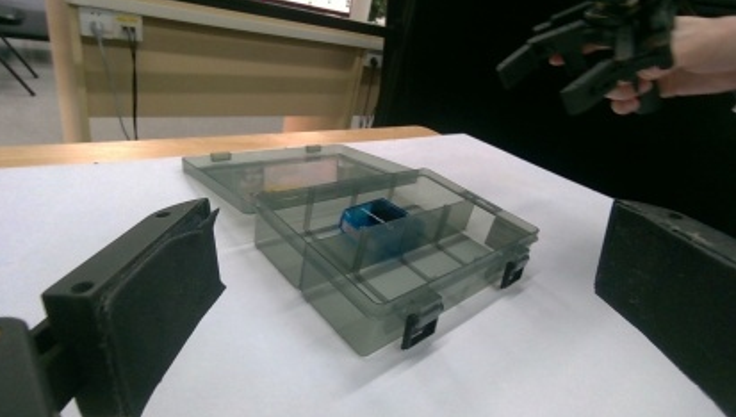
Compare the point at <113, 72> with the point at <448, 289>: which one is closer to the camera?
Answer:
the point at <448, 289>
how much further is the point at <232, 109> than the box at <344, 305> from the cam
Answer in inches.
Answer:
approximately 54.5 in
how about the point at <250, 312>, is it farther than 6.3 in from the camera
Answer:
yes
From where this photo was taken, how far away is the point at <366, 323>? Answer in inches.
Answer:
approximately 8.3 in
